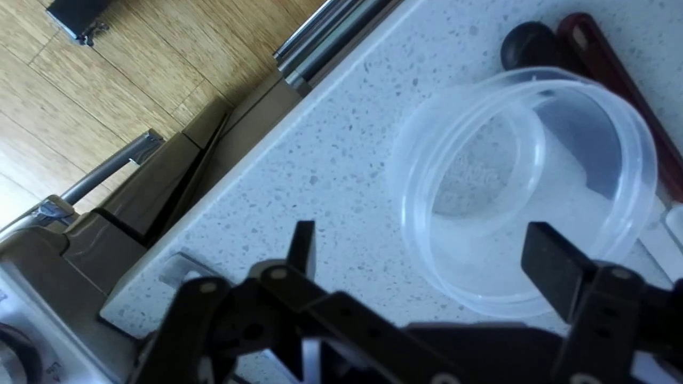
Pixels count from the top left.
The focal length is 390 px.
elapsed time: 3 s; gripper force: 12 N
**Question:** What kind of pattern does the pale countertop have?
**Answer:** It is speckled with small grey flecks.

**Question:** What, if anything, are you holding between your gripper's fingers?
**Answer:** The gripper doesn't appear to be holding anything.

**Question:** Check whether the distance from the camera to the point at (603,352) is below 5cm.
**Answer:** no

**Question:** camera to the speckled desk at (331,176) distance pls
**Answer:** 22.4cm

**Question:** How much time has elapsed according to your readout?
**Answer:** The elapsed time is 3 s.

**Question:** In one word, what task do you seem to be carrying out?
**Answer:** Grasping

